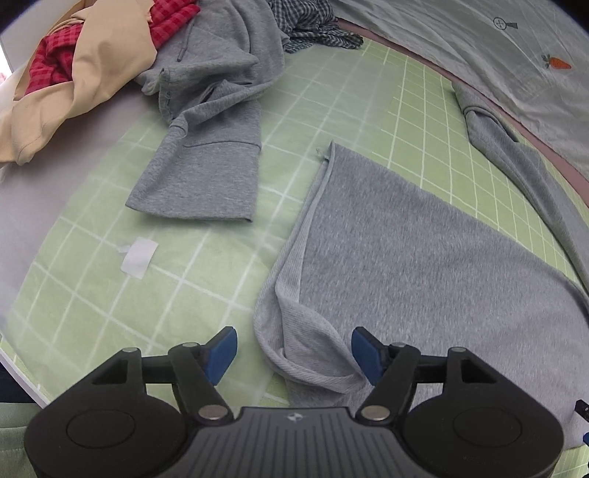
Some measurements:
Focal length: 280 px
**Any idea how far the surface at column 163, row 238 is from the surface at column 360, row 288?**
about 14.8 centimeters

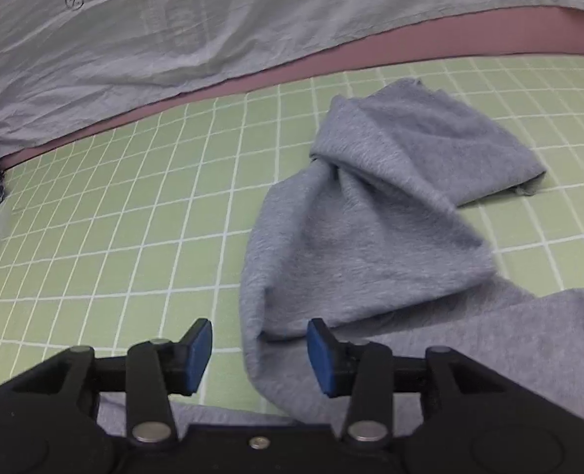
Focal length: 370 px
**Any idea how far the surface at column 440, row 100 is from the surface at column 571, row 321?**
about 21.7 centimeters

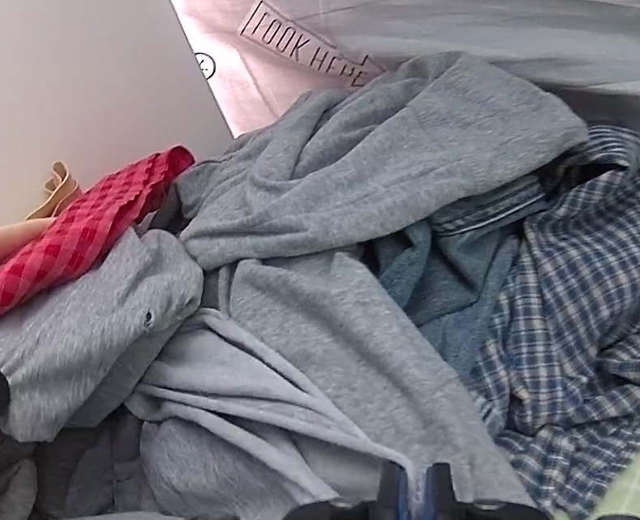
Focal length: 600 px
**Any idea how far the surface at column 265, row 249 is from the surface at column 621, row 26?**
about 25.8 centimeters

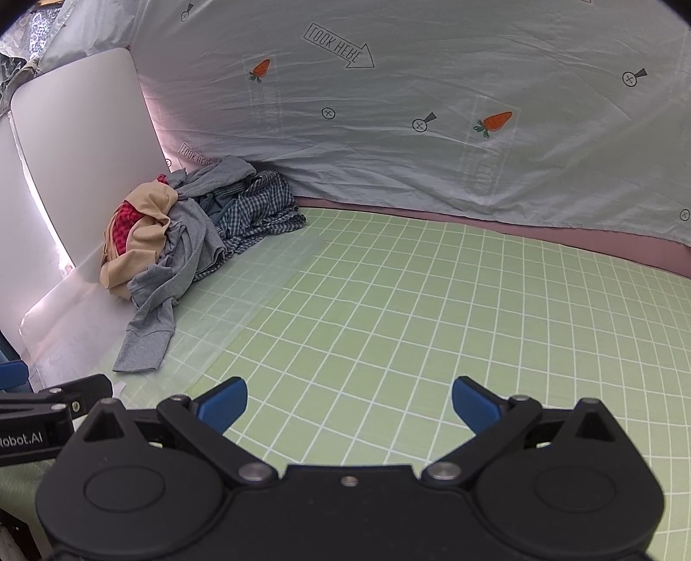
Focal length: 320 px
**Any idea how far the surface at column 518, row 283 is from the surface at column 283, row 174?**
about 57.9 centimeters

